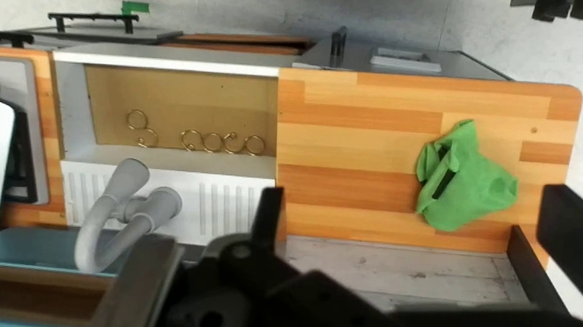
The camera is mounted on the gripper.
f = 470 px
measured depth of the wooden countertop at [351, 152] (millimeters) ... 655
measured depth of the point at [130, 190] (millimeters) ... 591
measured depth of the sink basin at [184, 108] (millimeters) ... 780
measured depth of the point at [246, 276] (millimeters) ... 114
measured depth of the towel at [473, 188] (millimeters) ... 622
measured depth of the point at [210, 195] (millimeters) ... 714
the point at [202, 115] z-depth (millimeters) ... 779
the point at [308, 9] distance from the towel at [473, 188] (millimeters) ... 768
